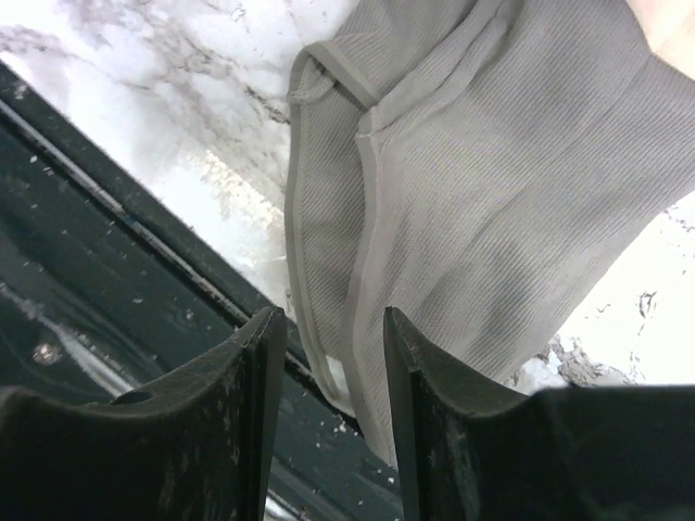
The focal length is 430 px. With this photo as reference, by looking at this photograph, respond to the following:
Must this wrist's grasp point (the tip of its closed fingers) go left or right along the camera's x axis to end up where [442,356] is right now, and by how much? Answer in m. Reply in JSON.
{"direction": "right", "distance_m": 0.027}

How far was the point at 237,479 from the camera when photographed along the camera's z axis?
3.47 inches

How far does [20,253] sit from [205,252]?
93mm

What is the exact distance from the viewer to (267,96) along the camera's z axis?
187 mm

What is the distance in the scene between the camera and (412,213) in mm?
187

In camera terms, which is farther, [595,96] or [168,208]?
[168,208]

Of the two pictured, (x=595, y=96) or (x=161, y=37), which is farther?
(x=161, y=37)

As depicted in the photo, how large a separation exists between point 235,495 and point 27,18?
0.714ft

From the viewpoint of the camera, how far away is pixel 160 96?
18.9 centimetres

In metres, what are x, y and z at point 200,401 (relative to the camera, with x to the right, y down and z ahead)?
(-0.026, 0.023, 0.072)

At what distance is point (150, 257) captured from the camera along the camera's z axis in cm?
20.7

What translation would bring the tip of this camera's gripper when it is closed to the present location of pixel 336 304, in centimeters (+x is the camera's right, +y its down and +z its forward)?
(-0.1, 0.0, 5.5)

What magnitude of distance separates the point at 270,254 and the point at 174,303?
5.6 cm

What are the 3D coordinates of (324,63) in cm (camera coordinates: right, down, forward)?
(-1.1, -7.9, 16.8)

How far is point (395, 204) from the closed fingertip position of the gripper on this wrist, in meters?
0.060

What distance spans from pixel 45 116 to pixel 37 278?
0.078 m

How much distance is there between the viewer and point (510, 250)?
0.594ft

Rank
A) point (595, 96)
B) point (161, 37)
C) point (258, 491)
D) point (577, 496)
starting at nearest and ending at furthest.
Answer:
point (577, 496)
point (258, 491)
point (595, 96)
point (161, 37)

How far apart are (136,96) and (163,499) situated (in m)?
0.182

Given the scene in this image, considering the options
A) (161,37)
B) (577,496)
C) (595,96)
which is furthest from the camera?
(161,37)

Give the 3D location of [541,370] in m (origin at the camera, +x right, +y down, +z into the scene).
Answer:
(0.094, 0.053, 0.209)

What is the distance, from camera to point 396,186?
0.592ft

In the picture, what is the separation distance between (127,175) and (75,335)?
8.7 cm

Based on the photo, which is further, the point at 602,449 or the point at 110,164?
the point at 110,164

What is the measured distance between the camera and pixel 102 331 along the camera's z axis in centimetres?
21.3

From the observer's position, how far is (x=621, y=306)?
0.656 feet

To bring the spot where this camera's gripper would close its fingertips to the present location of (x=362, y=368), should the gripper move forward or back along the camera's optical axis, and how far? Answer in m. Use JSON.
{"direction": "forward", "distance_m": 0.022}
